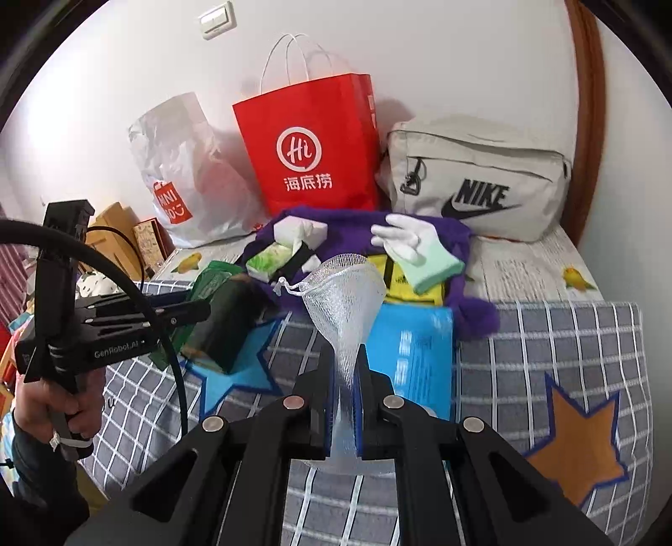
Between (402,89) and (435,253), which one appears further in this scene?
(402,89)

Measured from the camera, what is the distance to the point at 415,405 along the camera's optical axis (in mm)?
78

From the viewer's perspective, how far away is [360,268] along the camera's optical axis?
127 millimetres

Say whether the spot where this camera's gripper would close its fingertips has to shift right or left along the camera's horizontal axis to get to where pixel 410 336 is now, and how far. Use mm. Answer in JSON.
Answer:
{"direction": "right", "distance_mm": 60}

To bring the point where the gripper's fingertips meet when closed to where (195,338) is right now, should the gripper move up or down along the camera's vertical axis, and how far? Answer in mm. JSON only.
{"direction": "down", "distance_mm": 24}

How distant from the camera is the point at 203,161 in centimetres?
39.4

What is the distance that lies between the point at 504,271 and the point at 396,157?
258 millimetres

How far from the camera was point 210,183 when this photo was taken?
420 mm

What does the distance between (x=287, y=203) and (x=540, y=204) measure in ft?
1.572

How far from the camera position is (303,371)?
279mm

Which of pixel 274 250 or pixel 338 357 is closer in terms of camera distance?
pixel 338 357

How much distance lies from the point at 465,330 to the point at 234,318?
27.6 centimetres

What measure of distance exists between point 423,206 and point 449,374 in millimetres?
298

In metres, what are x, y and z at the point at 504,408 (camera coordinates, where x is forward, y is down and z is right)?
(0.202, 0.124, 0.165)

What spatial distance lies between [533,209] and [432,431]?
0.441 meters

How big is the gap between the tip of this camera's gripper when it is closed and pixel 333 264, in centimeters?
4.9

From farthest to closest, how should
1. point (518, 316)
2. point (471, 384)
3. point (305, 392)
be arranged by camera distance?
point (518, 316) → point (471, 384) → point (305, 392)

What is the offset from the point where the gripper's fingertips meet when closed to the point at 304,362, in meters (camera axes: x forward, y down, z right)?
(0.158, 0.052, -0.044)

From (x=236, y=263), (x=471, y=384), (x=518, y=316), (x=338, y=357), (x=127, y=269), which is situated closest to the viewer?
(x=338, y=357)

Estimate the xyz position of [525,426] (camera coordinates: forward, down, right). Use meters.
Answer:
(0.180, 0.141, 0.184)

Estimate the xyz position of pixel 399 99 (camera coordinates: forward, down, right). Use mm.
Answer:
(413, -377, 117)

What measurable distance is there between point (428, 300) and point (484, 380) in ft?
0.384

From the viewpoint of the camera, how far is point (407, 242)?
34.6 centimetres

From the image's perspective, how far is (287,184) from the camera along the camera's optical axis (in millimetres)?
459

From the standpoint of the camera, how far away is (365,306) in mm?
121

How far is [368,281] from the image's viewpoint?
12.5 centimetres

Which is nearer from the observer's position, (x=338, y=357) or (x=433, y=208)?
(x=338, y=357)
